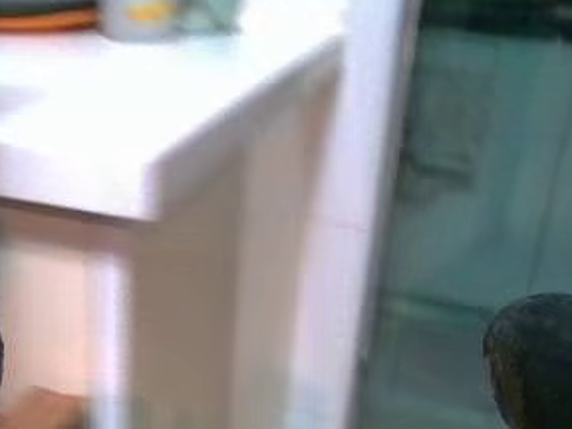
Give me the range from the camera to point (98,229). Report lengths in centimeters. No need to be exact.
About 48 cm

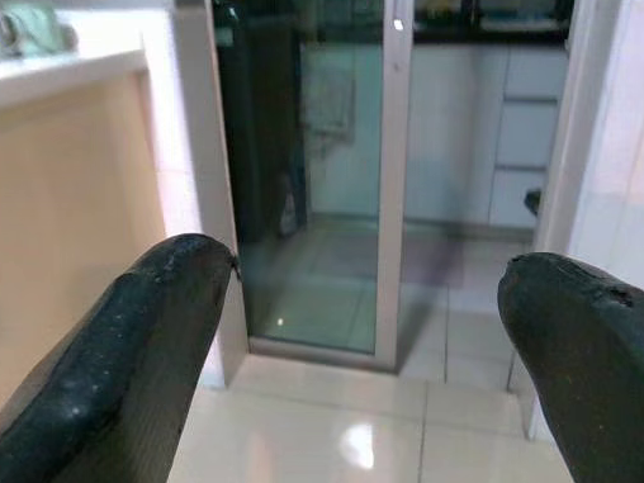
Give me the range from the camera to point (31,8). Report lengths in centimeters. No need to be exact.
About 81 cm

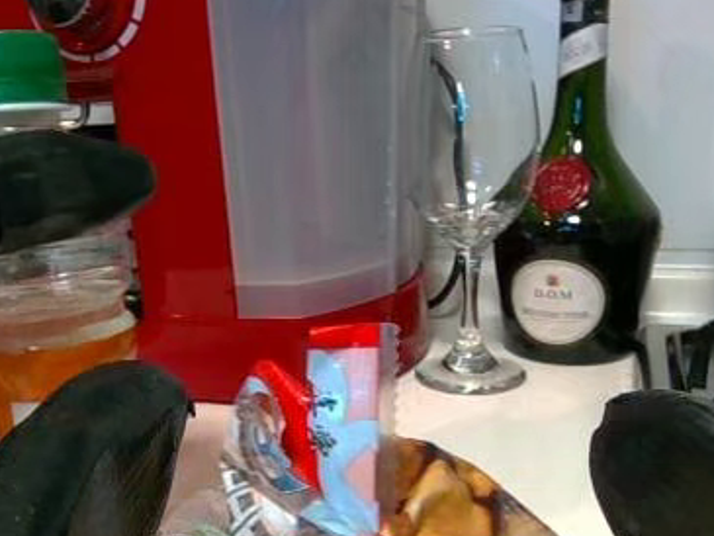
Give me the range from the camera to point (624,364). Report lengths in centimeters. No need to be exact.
About 46 cm

